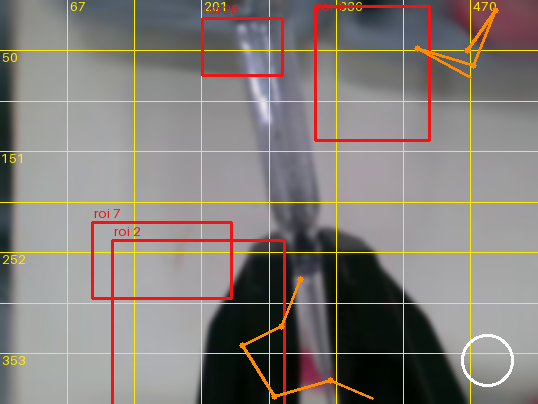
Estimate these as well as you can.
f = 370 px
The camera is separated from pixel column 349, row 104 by 18.1 centimeters.
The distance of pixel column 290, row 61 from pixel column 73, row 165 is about 15.1 centimeters.
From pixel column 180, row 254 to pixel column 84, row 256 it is 5.1 centimeters.
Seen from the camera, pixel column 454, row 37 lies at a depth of 17.0 centimeters.
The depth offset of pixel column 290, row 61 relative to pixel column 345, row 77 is -9.9 centimeters.
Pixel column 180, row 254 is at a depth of 19.5 centimeters.
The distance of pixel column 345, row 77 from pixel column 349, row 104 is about 1.3 centimeters.
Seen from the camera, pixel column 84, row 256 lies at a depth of 19.5 centimeters.
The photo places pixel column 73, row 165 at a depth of 18.8 centimeters.
